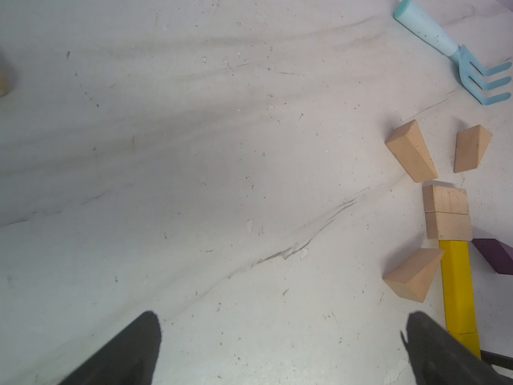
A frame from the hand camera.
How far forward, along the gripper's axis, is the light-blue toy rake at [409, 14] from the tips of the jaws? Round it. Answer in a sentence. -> Moving straight along its axis, the tool tip reaches the level of the light-blue toy rake at [409, 14] after 32 centimeters.
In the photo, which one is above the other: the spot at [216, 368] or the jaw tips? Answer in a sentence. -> The jaw tips appear above the spot at [216, 368] in the photo.
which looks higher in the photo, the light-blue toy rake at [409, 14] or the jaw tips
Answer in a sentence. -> In the photo, the light-blue toy rake at [409, 14] appears higher than the jaw tips.
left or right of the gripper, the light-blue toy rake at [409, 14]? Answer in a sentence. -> In this image, the light-blue toy rake at [409, 14] sits on the gripper's right.
